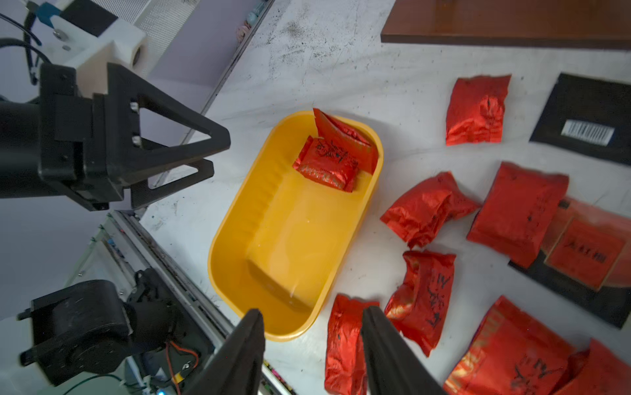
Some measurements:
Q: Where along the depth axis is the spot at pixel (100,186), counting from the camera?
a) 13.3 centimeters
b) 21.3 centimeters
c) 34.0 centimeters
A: a
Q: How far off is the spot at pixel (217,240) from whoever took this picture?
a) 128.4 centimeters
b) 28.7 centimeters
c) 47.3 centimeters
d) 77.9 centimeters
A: b
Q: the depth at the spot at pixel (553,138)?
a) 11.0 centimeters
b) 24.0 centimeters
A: b
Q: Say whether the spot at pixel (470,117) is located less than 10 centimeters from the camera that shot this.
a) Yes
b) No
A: b
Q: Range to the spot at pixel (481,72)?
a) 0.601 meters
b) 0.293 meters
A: b
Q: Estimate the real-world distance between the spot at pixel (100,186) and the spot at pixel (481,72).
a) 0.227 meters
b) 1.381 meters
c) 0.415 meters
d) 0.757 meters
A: c
